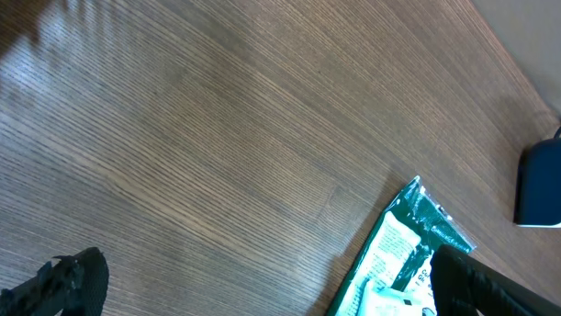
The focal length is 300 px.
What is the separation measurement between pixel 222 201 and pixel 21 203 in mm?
128

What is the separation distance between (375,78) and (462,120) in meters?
0.14

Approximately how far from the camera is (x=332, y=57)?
275mm

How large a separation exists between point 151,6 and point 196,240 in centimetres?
17.4

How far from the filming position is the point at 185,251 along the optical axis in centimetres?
22.4

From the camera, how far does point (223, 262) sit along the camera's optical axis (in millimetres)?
236

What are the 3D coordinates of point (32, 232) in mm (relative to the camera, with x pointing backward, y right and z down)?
(-185, -157, 47)

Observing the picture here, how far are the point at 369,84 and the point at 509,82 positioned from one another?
0.760 feet

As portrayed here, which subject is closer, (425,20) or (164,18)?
(164,18)

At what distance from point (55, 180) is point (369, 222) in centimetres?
26.2

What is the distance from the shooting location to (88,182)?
0.20 metres

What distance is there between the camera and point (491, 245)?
14.92 inches

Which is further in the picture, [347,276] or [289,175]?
[347,276]

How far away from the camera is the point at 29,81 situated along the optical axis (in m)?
0.18

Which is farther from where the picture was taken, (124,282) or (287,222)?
(287,222)

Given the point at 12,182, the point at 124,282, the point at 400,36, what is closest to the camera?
the point at 12,182

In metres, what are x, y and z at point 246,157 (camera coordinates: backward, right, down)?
(-0.243, -0.028, 0.000)

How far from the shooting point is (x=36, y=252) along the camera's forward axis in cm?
18.6

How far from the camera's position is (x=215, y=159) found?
0.23 metres

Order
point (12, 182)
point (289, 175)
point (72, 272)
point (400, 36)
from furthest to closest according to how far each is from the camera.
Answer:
point (400, 36), point (289, 175), point (12, 182), point (72, 272)

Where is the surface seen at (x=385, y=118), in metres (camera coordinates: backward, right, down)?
(-0.302, 0.106, -0.039)

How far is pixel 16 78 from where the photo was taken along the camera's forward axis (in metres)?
0.18

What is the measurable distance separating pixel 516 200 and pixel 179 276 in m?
0.43
